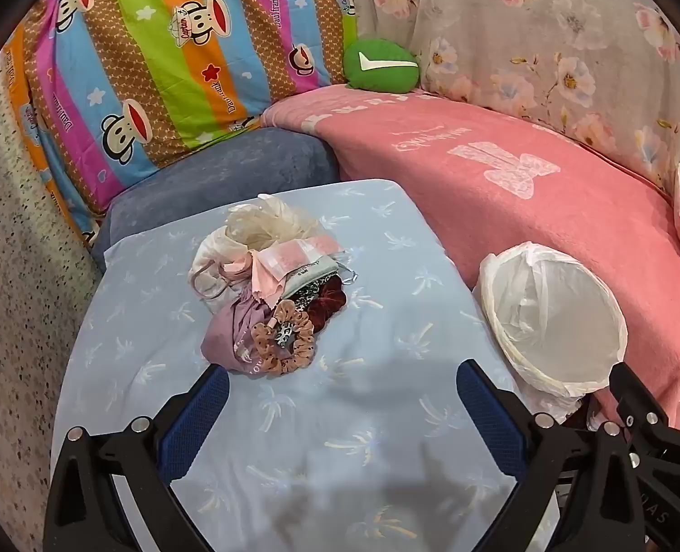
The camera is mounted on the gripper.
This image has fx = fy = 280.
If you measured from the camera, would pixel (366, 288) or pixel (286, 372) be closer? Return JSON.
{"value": "pixel (286, 372)"}

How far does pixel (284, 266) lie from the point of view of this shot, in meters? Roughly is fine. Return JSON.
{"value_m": 0.30}

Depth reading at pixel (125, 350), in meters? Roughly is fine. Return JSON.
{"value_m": 0.31}

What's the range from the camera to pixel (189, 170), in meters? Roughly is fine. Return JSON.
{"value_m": 0.77}

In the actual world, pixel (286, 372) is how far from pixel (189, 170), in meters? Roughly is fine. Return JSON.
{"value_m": 0.80}

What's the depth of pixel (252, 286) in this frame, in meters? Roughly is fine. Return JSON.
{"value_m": 0.28}

